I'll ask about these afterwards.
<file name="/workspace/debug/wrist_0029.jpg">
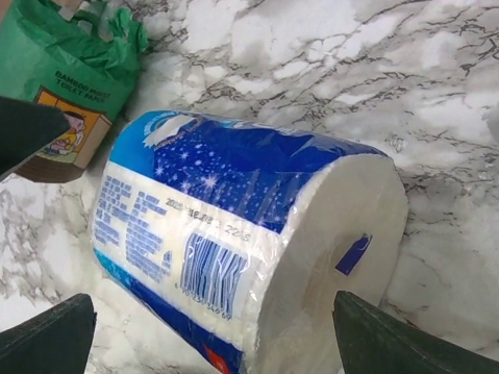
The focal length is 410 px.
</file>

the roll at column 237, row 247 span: 14.3 cm
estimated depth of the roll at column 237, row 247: 13.2 cm
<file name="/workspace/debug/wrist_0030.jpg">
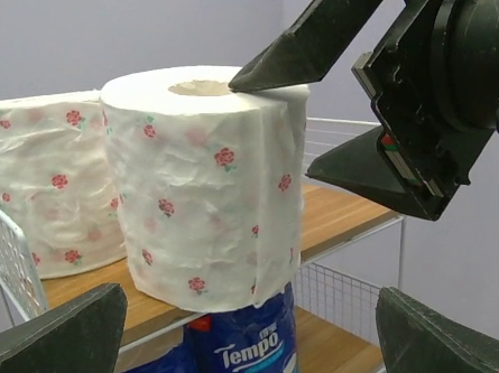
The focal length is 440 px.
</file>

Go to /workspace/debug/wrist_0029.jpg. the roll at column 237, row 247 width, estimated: 8.9 cm
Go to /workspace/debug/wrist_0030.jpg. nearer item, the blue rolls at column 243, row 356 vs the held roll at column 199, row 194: the held roll
